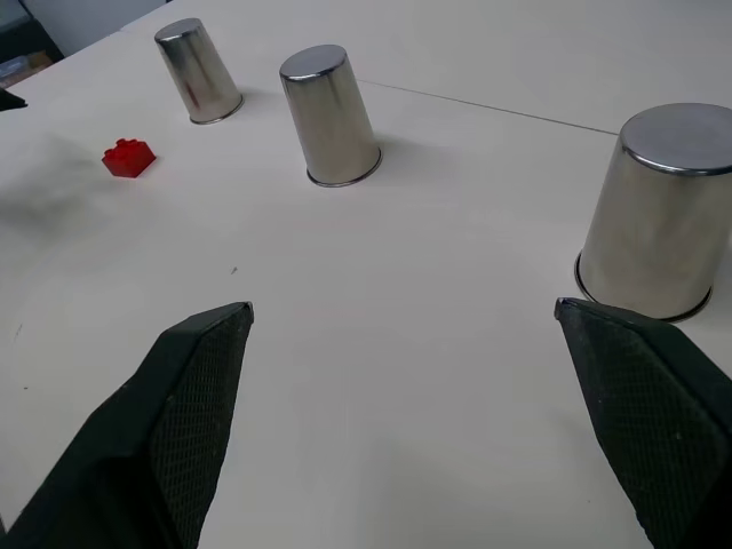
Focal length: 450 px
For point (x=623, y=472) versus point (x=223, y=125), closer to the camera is point (x=623, y=472).
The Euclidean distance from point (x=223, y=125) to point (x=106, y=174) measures 11.2 centimetres.
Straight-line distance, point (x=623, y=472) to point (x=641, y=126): 14.3 centimetres.
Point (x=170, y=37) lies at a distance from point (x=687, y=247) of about 40.2 centimetres.
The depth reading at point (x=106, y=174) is 40.1 centimetres.
